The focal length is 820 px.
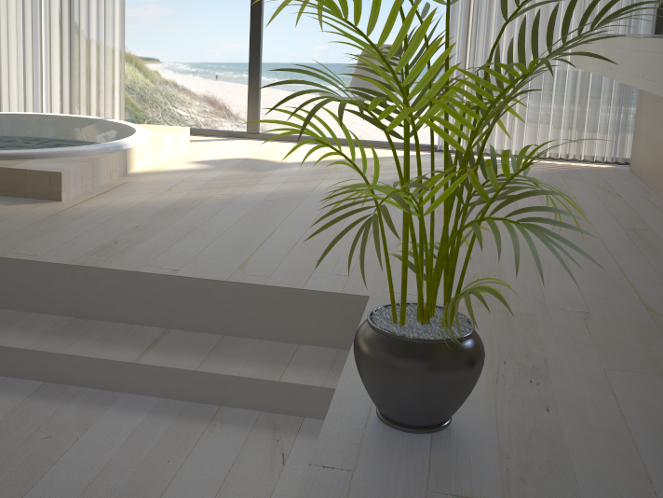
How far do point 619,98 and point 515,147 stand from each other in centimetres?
66

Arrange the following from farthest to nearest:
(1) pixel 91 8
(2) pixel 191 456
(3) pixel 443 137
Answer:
1. (1) pixel 91 8
2. (2) pixel 191 456
3. (3) pixel 443 137

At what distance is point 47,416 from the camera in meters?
2.18

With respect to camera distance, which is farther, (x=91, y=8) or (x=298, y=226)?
(x=91, y=8)

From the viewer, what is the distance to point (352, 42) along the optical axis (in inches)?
598

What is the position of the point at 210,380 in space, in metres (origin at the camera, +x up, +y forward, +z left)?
(-0.36, 2.28, 0.33)

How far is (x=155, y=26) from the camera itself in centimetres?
1458

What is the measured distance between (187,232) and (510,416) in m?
1.61

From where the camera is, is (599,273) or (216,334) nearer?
(216,334)

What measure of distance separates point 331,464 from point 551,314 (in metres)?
1.07

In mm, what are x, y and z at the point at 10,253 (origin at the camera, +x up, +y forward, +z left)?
(-15, 2653, 1045)

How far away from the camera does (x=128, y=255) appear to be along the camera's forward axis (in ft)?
8.87

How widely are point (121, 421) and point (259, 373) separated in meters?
0.38

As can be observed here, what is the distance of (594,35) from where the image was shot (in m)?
3.97

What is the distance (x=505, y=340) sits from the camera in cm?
216

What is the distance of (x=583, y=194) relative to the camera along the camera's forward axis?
414cm

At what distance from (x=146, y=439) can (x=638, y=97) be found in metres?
3.77

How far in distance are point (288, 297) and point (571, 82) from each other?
314 cm

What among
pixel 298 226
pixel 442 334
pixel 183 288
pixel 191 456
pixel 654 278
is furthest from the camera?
pixel 298 226

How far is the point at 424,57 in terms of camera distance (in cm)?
141

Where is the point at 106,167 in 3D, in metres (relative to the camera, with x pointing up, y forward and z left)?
(0.38, 3.80, 1.05)

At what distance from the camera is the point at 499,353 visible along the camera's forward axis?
2072 mm

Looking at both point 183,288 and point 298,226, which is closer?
point 183,288
